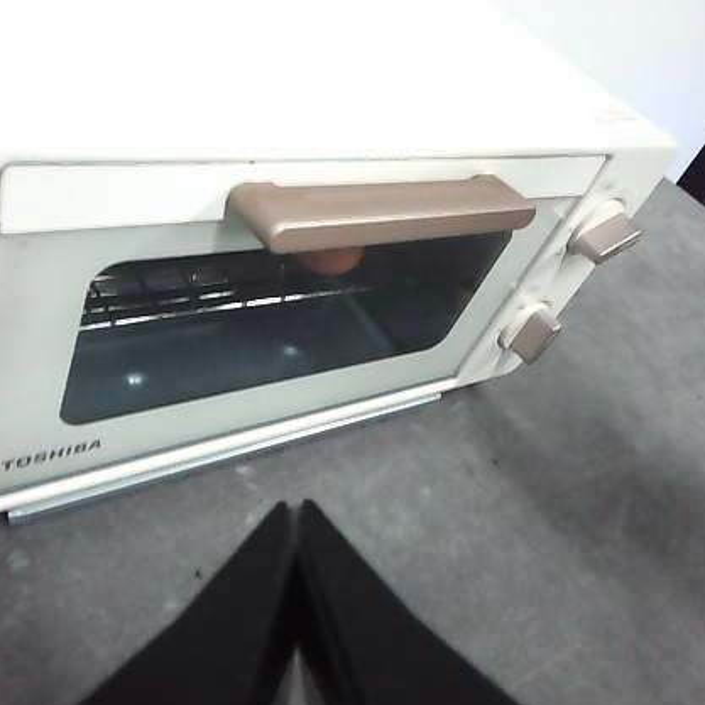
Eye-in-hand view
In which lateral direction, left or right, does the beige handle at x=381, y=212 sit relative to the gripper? right
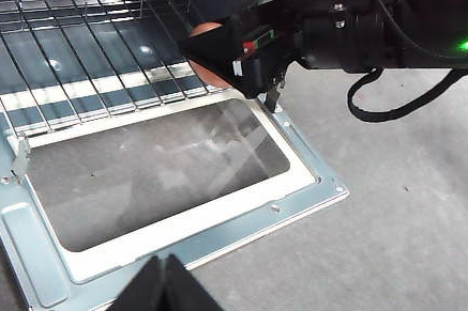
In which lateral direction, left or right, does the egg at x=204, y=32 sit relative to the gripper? right
